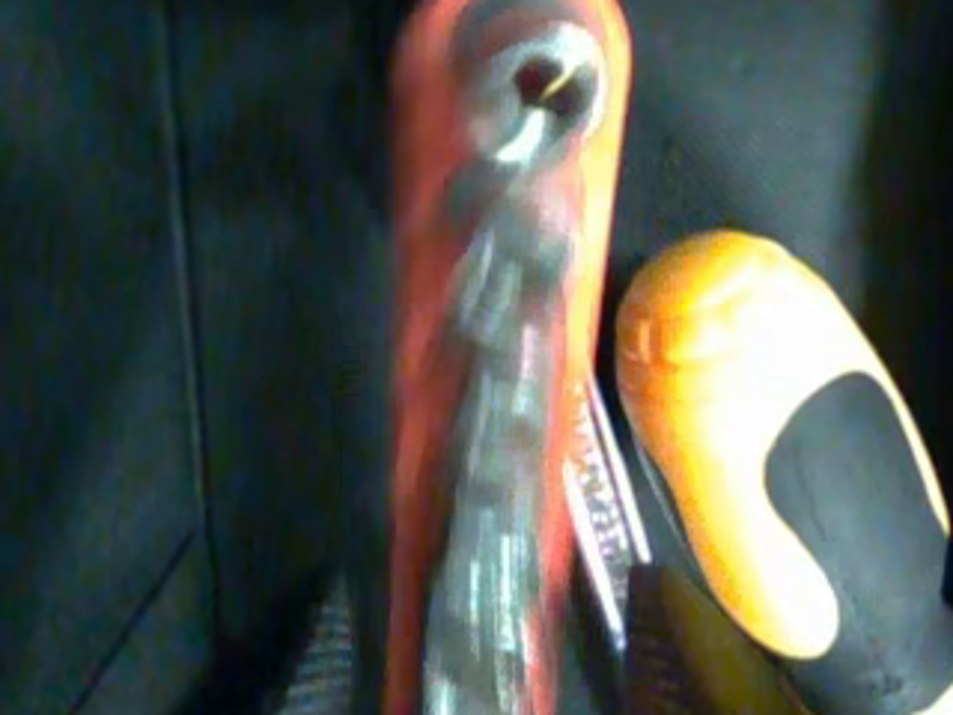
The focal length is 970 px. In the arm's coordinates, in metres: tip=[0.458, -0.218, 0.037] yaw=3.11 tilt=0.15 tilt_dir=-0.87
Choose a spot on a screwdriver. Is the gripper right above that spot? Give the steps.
Screwdriver: pixel (790, 510)
Going straight down, the gripper lands at: (484, 611)
Offset right in the picture ≈ 0.031 m
Offset up in the picture ≈ 0.006 m
Picture right, in the arm's axes = (cos(yaw), sin(yaw)) = (cos(3.11), sin(3.11)) = (-1.000, 0.032)
Picture up, in the arm's axes = (-sin(yaw), cos(yaw)) = (-0.032, -1.000)
Move = offset right · picture right + offset up · picture up = 0.031 · (-1.000, 0.032) + 0.006 · (-0.032, -1.000) = (-0.031, -0.005) m
Target = tip + move = (0.458, -0.218) + (-0.031, -0.005) = (0.427, -0.223) m
Distance to move = √((-0.031)² + (-0.005)²) = 0.031 m
Lined up (within 0.02 m)? 0.031 ≥ 0.02, so no
